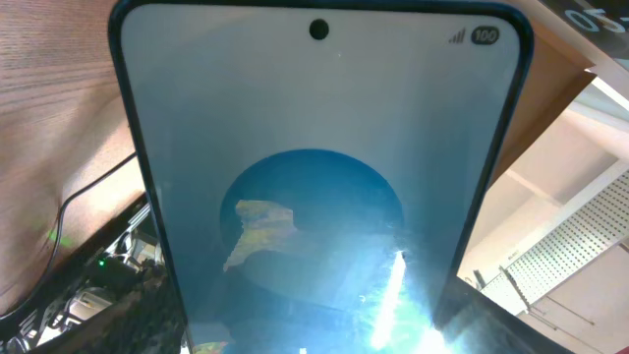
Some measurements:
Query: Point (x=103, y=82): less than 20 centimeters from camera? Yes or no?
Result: No.
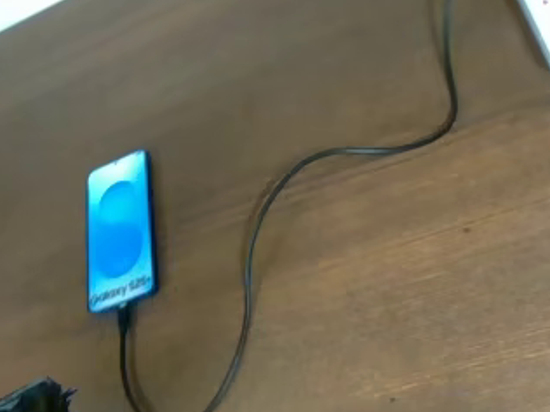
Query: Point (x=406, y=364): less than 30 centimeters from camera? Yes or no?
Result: No.
